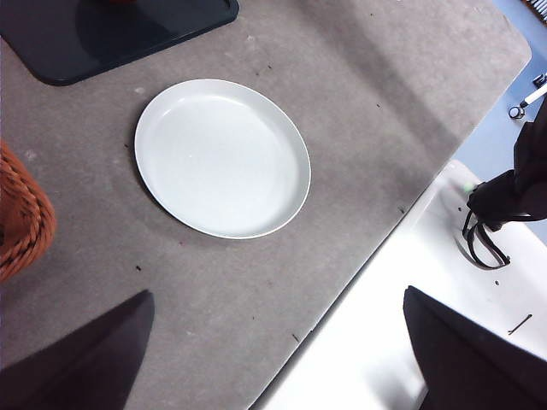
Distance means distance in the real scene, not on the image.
The direct distance between the spot at pixel (136, 51) and the spot at pixel (232, 187) works out to 18.1 centimeters.
The image puts the spot at pixel (21, 213) at a depth of 27.2 centimeters.
The Euclidean distance from the spot at pixel (21, 213) to the spot at pixel (519, 194) measures 49.2 centimeters.
The spot at pixel (340, 347) is at a depth of 38.7 centimeters.
distance from the spot at pixel (340, 347) to the spot at pixel (134, 336) is roughly 31.5 centimeters
Looking at the spot at pixel (232, 187) and the spot at pixel (134, 336), what sits nearer the lens is the spot at pixel (134, 336).
From the lens, the spot at pixel (44, 182) is about 33.7 centimeters away.
